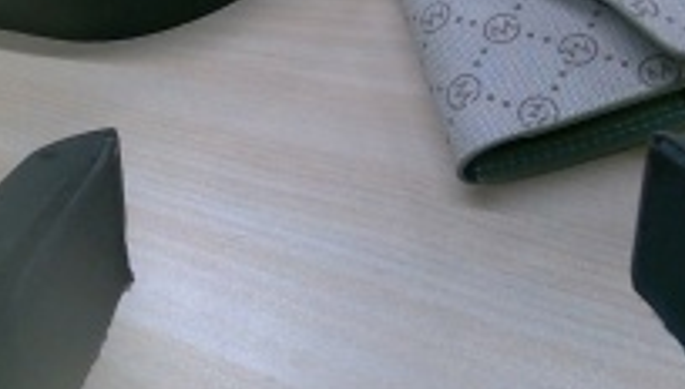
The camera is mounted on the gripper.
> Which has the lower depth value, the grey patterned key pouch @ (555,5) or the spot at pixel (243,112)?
The grey patterned key pouch @ (555,5)
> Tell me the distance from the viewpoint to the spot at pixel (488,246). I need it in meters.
Approximately 0.168 metres
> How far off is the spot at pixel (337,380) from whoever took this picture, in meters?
Approximately 0.160 metres
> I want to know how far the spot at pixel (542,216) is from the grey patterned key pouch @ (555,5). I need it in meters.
Approximately 0.050 metres
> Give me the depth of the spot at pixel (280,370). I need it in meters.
Approximately 0.164 metres
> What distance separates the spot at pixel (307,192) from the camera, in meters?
Approximately 0.186 metres
